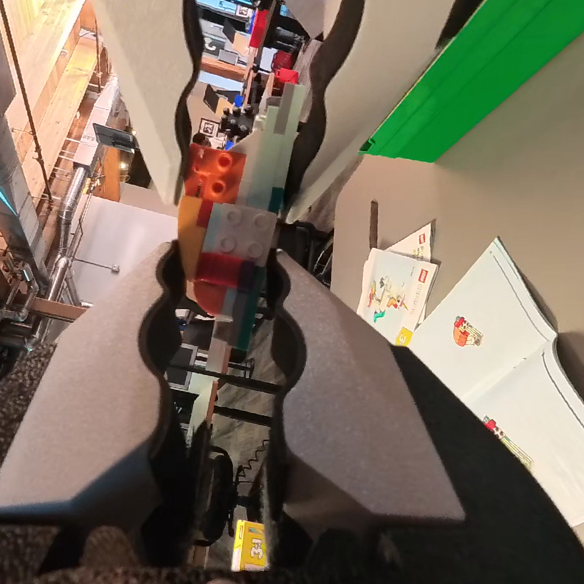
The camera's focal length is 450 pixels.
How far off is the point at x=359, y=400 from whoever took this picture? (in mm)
84 mm.
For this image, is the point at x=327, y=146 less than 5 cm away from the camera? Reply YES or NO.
NO.
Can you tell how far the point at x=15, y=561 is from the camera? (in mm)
51 mm.
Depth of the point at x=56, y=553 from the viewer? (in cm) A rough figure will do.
6 cm.
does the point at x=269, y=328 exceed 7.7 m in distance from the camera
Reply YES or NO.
NO.
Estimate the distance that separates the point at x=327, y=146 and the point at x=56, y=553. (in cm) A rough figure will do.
11 cm.
